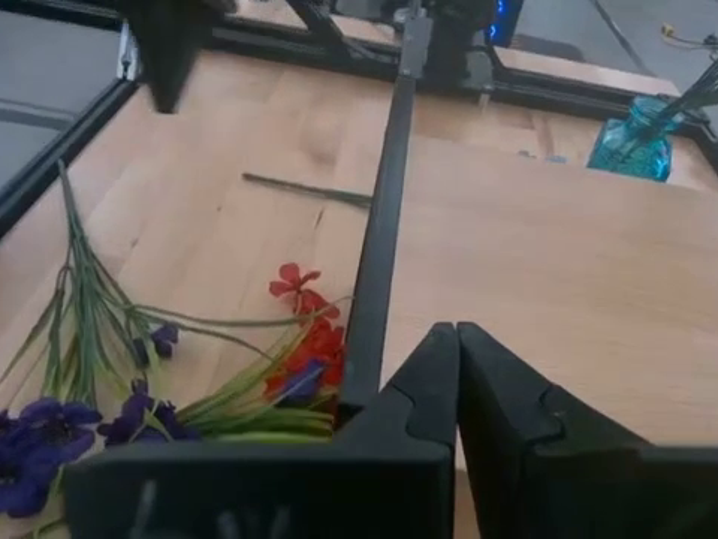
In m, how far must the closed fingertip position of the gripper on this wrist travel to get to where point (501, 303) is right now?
0.104

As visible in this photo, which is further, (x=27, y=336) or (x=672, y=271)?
(x=27, y=336)

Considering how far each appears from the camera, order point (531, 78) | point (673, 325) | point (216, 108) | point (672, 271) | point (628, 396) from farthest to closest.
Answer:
point (531, 78), point (216, 108), point (672, 271), point (673, 325), point (628, 396)

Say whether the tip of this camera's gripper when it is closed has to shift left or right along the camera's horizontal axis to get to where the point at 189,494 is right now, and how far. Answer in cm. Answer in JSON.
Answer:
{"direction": "left", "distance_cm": 3.3}

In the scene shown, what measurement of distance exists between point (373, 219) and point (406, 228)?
5.0cm

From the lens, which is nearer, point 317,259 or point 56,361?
point 56,361

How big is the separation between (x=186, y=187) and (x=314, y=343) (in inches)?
8.38

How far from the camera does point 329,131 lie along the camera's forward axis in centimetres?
54.4

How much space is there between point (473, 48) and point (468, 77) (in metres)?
0.035

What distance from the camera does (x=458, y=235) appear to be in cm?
23.0

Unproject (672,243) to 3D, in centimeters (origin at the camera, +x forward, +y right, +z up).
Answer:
(24.3, 16.8, 1.4)

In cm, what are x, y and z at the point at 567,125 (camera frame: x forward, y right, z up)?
(62.2, 28.0, 19.3)

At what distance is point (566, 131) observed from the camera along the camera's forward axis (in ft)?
2.006

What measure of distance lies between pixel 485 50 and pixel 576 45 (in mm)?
2752

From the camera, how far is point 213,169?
0.476m

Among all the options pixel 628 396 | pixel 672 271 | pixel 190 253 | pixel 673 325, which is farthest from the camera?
pixel 190 253

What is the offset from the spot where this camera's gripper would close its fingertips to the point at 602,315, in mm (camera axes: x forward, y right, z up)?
(96, 87, -2)

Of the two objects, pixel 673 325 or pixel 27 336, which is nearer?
pixel 673 325

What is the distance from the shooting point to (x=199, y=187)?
45.7 cm

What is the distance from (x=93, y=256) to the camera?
0.386 m

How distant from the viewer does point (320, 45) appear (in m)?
0.637

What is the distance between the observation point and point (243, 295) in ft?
1.234

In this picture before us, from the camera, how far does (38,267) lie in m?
0.377

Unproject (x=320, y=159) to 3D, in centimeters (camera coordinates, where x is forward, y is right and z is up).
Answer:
(50.7, -3.8, 11.4)

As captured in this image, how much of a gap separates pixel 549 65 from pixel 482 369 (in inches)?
30.53

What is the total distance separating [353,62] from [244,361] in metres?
0.452

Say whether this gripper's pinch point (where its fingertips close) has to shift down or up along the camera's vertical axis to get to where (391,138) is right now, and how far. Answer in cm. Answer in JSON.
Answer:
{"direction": "up", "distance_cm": 7.8}
